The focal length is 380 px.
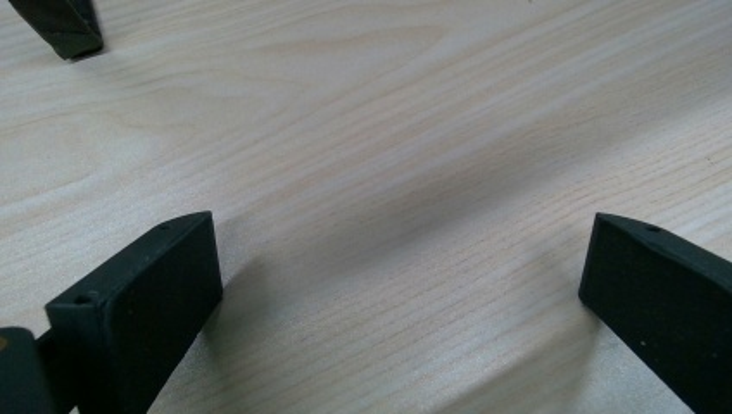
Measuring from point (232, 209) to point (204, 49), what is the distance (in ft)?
0.298

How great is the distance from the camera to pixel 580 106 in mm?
167

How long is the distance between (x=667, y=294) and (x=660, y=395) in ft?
0.223

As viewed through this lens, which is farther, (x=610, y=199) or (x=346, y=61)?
(x=346, y=61)

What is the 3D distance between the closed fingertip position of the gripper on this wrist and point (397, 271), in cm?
3.0

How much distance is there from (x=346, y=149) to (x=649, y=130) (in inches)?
5.22

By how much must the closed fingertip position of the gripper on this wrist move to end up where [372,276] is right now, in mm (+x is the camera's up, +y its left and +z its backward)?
(-19, 8, -24)

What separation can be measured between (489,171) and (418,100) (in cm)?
4.6

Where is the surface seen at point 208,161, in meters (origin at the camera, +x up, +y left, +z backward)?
(0.019, 0.067, -0.159)

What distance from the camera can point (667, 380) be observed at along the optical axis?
78mm

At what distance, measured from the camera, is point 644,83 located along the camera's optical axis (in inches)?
6.72

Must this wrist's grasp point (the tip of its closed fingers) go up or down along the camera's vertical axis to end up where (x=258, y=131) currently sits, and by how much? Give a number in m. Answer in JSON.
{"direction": "up", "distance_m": 0.040}

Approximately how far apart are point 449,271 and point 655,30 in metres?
0.170

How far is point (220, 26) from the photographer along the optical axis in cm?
18.9

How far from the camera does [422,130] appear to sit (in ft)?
0.539

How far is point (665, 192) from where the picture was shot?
0.149 m

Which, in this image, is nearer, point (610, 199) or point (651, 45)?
point (610, 199)

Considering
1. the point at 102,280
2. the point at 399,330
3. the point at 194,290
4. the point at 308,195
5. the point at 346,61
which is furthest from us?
the point at 346,61

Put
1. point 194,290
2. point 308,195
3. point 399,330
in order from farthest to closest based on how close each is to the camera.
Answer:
point 308,195, point 399,330, point 194,290

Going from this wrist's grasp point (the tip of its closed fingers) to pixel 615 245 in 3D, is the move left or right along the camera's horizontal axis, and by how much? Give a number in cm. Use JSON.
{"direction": "right", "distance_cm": 5.0}

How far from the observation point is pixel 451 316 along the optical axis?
13.0 centimetres

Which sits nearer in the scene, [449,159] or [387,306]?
[387,306]

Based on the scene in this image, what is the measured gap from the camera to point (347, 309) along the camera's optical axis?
131mm

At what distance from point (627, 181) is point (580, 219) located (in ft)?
0.093

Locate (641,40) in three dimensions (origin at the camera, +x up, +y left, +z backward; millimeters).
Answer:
(82, -137, -184)

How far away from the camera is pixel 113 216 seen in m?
0.148

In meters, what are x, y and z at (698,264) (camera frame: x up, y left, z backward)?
(-0.011, -0.065, -0.072)
